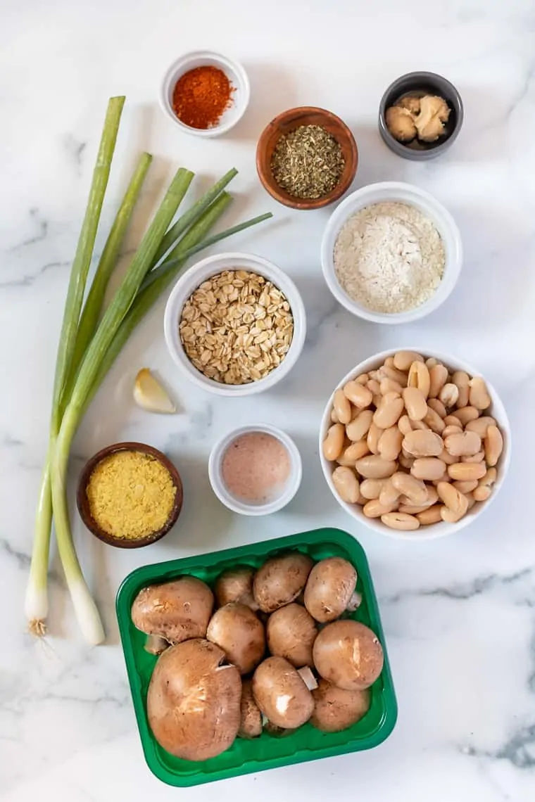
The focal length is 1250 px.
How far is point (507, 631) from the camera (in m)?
0.836
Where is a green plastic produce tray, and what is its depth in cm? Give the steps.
Location: (265, 743)
Edges: (131, 685), (386, 648)
Size in pixels = sqrt((386 - 131)^2 + (685 - 648)^2) = 258 px
True size: about 15.9 cm
Depth = focal length * true size / size in pixels = 1250 * 15.9 / 258 = 77.0 cm
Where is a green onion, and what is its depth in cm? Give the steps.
Location: (105, 342)
Edges: (34, 631), (122, 98)
Size in pixels = sqrt((122 - 34)^2 + (631 - 98)^2) = 540 px
True size: about 35.9 cm
Depth = focal length * true size / size in pixels = 1250 * 35.9 / 540 = 83.1 cm
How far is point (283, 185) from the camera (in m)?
0.830
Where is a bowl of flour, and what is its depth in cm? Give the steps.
Location: (391, 253)
Edges: (381, 183), (402, 322)
Size in pixels = sqrt((402 - 381)^2 + (322 - 183)^2) = 141 px
True size: about 9.2 cm
Depth = focal length * true size / size in pixels = 1250 * 9.2 / 141 = 81.6 cm
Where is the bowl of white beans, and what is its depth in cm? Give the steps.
Location: (414, 444)
Edges: (338, 385), (491, 500)
Size in pixels = sqrt((491 - 338)^2 + (500 - 385)^2) = 191 px
True size: about 11.9 cm
Depth = focal length * true size / size in pixels = 1250 * 11.9 / 191 = 77.9 cm
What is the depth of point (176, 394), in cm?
85.4
